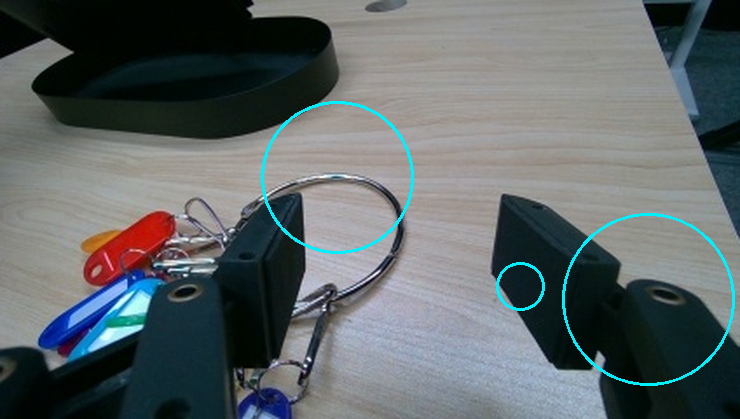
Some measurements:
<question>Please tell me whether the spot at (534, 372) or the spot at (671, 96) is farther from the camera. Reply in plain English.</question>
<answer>Probably the spot at (671, 96).</answer>
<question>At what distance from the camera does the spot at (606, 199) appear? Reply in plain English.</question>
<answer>It's 0.175m away.</answer>
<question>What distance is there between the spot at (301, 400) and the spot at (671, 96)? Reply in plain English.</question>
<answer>~0.261m</answer>
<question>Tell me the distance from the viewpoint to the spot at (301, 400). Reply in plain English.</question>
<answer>About 0.131m.</answer>
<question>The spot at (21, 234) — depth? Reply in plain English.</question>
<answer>It's about 0.224m away.</answer>
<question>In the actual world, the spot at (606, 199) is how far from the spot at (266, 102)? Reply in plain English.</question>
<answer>Straight line: 0.210m.</answer>
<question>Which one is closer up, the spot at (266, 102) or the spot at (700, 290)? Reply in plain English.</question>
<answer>The spot at (700, 290) sits closer.</answer>
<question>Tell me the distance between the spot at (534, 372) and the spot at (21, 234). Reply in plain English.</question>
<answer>Best guess: 0.283m.</answer>
